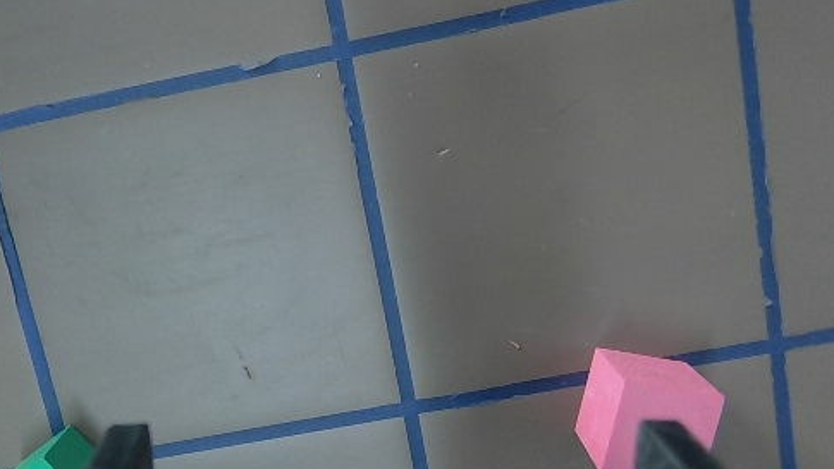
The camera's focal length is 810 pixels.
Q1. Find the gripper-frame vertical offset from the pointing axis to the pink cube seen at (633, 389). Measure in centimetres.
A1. 10.6 cm down

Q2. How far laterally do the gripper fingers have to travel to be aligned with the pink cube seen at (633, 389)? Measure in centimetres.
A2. 15.2 cm right

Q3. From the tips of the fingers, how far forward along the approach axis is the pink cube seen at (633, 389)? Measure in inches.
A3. 11.3 in

